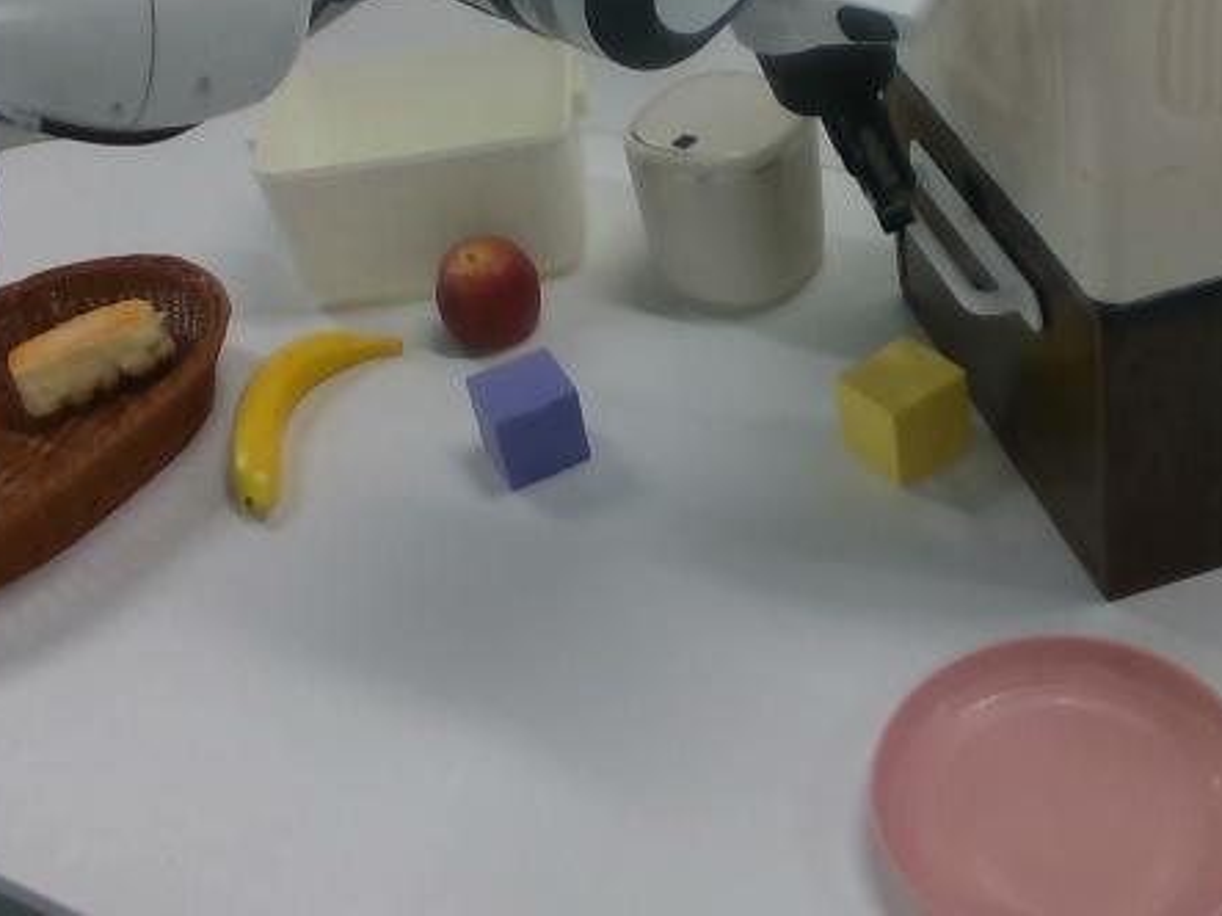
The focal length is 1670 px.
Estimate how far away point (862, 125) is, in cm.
92.8
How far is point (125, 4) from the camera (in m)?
0.593
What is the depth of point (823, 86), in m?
0.905
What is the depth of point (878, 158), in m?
0.932
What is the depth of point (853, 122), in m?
0.924
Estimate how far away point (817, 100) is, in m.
0.913
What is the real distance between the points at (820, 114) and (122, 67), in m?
0.414
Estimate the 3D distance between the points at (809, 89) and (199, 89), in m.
0.369
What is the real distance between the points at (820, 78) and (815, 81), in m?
0.004
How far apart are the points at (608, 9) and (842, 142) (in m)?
0.228
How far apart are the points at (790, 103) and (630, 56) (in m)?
0.157
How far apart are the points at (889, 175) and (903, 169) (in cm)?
0.8
